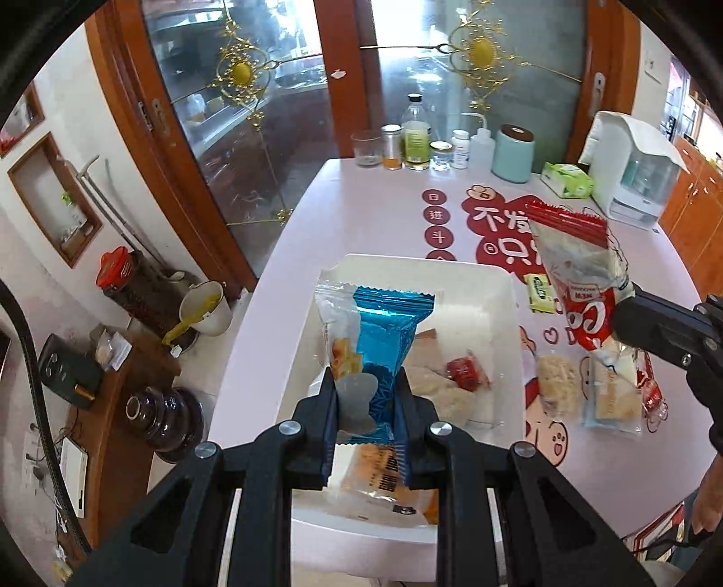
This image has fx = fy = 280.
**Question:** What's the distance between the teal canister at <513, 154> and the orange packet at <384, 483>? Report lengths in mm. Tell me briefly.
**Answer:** Approximately 698 mm.

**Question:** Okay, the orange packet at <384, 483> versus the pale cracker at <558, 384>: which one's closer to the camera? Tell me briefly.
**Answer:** The orange packet sits closer.

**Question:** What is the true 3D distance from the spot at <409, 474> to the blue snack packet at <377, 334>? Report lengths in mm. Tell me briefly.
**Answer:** It comes to 60 mm.

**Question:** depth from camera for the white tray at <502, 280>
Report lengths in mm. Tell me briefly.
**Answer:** Its depth is about 322 mm.

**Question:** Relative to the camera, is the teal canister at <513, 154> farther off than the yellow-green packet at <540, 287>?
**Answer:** Yes.

